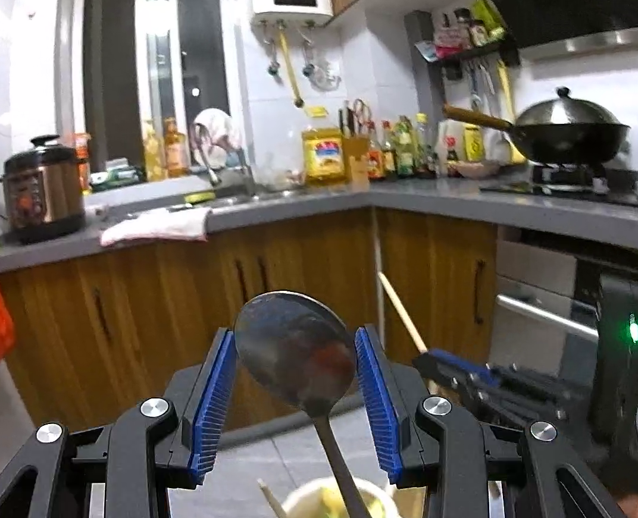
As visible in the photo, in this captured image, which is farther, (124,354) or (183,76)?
(183,76)

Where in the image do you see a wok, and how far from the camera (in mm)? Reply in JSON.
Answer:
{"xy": [565, 134], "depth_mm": 654}

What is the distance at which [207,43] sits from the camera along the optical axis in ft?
4.85

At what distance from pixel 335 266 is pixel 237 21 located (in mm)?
1208

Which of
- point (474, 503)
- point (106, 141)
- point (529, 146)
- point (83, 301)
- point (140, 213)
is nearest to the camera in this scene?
point (474, 503)

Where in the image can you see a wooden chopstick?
(280, 511)

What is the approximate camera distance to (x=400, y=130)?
1.38 m

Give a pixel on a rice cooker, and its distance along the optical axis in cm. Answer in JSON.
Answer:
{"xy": [44, 188], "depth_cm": 80.8}

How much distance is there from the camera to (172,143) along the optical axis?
1.40 metres

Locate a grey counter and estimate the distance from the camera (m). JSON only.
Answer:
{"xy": [416, 200], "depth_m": 0.883}

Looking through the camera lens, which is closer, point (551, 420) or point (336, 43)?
point (551, 420)

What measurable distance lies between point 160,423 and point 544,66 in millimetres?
1365

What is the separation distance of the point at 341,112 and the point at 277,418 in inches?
47.84

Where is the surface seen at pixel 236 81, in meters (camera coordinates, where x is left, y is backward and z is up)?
(0.376, -1.532, 0.826)

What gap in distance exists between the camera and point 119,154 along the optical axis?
4.546 ft

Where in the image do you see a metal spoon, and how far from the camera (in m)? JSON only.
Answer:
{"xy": [298, 353], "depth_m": 0.121}

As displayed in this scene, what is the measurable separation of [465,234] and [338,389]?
2.425 ft

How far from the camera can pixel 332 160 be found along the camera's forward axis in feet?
4.71

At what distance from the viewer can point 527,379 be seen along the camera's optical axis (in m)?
0.22

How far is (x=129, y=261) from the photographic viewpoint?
0.87 metres

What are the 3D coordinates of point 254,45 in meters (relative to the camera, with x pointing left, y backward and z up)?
(0.272, -1.392, 0.933)

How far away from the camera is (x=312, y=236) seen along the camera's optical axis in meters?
1.07
